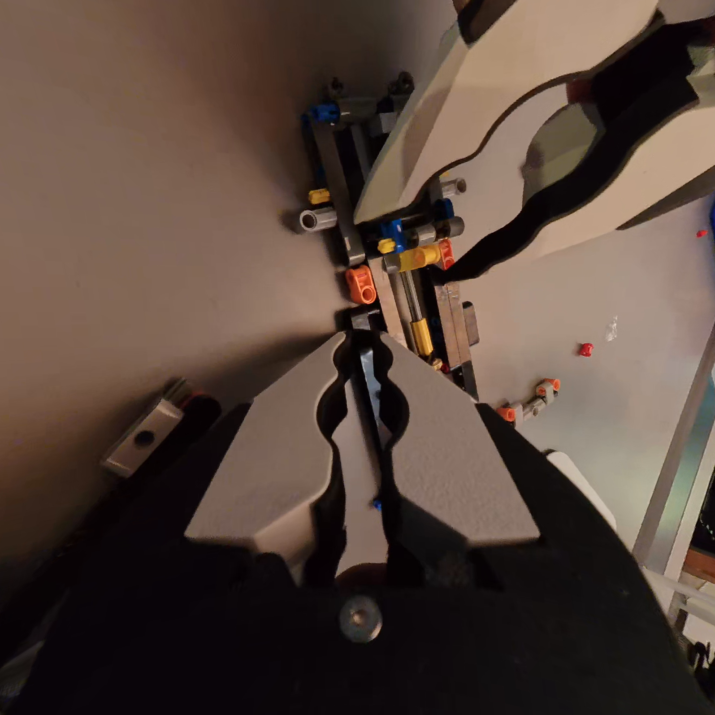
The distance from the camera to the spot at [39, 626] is 10.5cm.
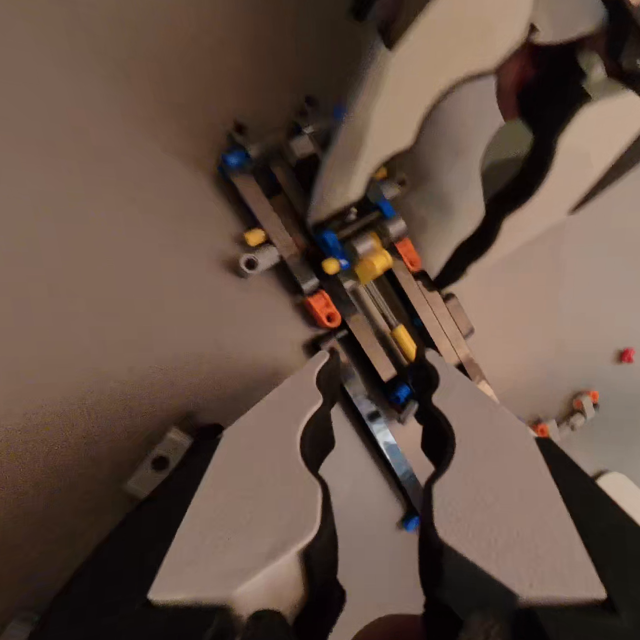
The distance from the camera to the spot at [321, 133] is 18.5cm.
